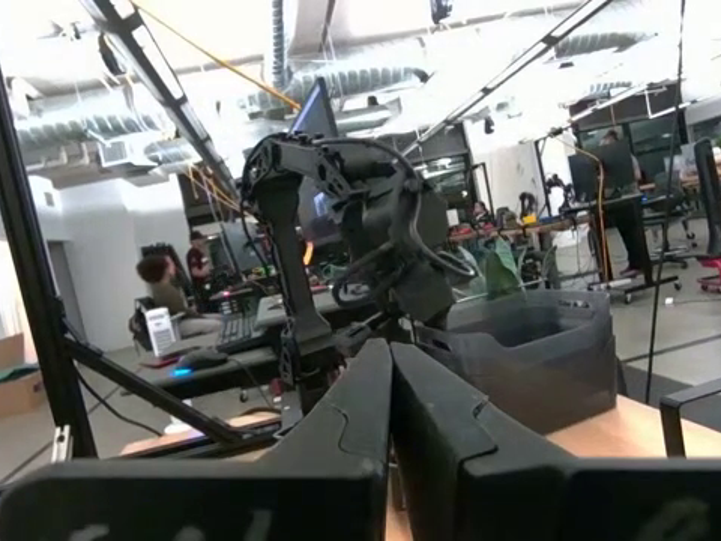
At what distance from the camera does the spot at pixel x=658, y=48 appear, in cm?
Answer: Roughly 481.0 cm from the viewpoint.
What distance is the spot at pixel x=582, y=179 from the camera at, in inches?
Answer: Estimated at 171.0 in.
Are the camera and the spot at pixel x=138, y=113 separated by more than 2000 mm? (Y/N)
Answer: Y
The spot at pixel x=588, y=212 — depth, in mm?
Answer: The spot at pixel x=588, y=212 sits about 4263 mm away.
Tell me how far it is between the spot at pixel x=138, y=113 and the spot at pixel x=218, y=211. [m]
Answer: Just about 1.209 m.
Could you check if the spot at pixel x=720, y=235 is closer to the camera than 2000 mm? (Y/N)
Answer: N
